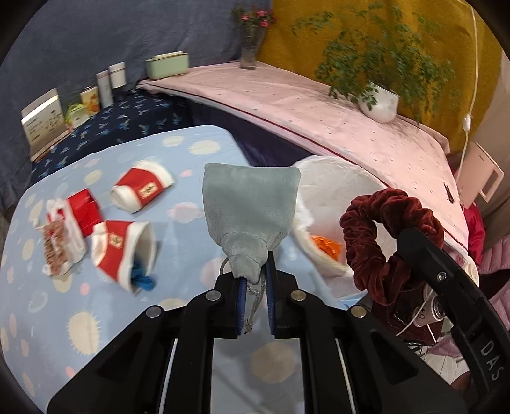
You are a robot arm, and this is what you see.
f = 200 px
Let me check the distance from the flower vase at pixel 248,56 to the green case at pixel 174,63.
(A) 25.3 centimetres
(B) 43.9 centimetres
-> B
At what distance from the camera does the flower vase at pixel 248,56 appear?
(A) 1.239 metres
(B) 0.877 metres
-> B
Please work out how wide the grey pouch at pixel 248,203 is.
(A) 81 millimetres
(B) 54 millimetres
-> B
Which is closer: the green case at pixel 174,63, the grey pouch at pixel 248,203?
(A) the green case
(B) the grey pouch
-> B
